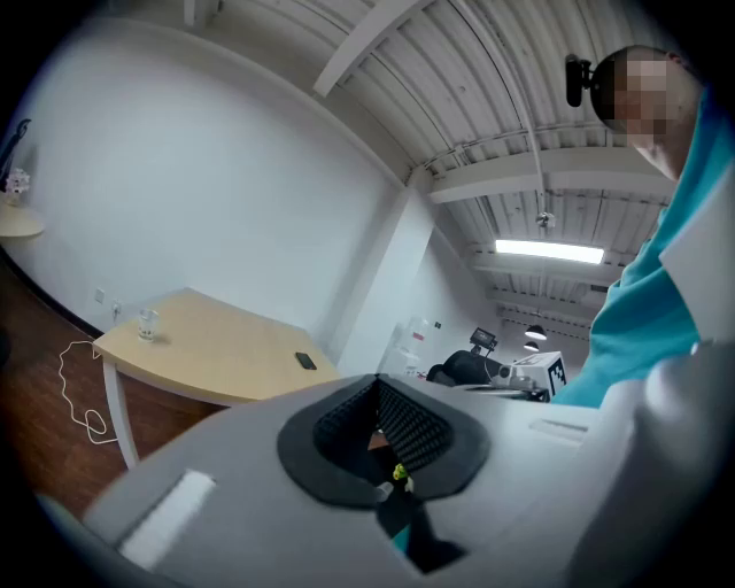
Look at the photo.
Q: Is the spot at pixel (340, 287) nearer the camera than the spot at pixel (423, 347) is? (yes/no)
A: Yes
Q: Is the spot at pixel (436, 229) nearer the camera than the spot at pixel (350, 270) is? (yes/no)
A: No
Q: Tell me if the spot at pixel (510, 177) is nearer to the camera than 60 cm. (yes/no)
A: No
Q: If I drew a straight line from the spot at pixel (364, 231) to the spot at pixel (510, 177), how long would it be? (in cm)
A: 140
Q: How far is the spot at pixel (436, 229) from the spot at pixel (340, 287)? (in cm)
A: 154
